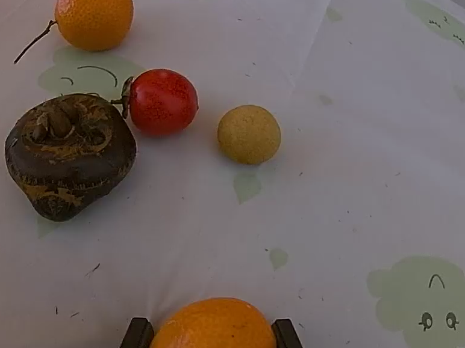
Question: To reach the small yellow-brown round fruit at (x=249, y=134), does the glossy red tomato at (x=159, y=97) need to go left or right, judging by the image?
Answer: right

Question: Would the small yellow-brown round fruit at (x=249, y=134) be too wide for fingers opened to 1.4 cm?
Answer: Yes.

